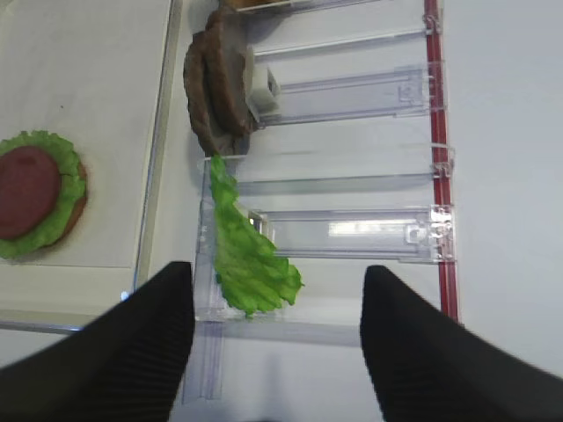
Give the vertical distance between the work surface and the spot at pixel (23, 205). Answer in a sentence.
Measured up from the work surface, the spot at pixel (23, 205) is at 31 mm.
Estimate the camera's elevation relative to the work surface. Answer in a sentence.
The lens's height over the work surface is 310 mm.
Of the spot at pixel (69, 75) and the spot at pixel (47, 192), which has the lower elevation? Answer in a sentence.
The one that's lower is the spot at pixel (69, 75).
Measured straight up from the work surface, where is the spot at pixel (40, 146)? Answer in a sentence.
The spot at pixel (40, 146) is 22 mm above the work surface.
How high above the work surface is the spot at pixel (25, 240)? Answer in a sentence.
Relative to the work surface, the height of the spot at pixel (25, 240) is 26 mm.
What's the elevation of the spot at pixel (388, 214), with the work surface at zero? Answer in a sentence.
Measured up from the work surface, the spot at pixel (388, 214) is at 0 mm.
